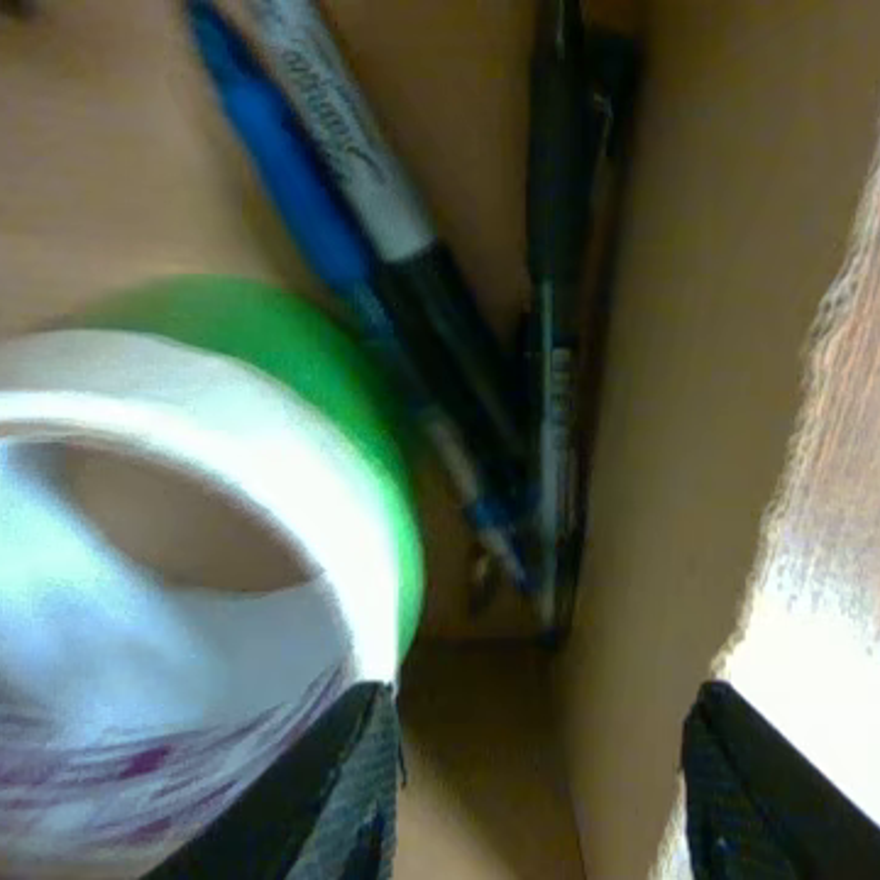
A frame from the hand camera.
Follow the gripper's pointing line: does it get within 2 centimetres of the blue pen near (336, 248)? Reply YES or NO. NO
With 6 centimetres more along my pointing direction, would I still be short of the blue pen near (336, 248)? Reply YES or NO. YES
